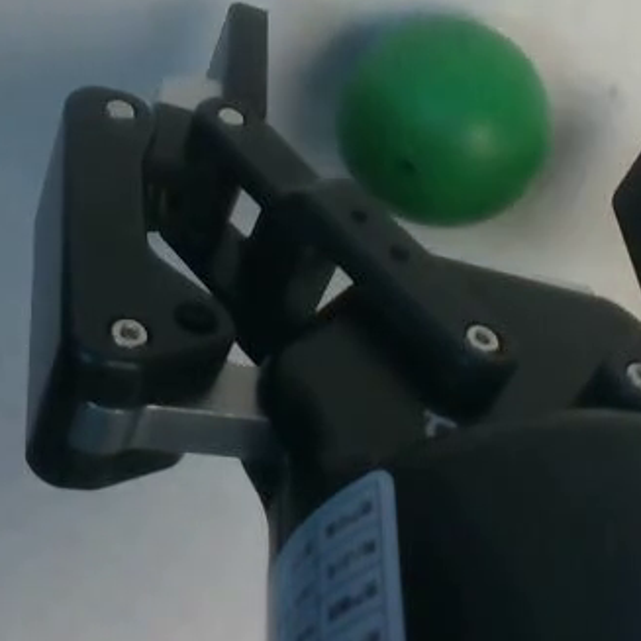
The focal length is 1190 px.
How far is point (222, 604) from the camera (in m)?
0.40
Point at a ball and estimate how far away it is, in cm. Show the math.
Pixel: (445, 120)
Edges: (336, 119), (551, 119)
Size in pixels = 551 - 336 = 215 px
Physical size ≈ 4.4 cm
Distance = focal length × physical size / size in pixels = 1190 × 4.4 / 215 = 24.4 cm
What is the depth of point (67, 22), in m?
0.26
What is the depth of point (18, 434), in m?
0.34
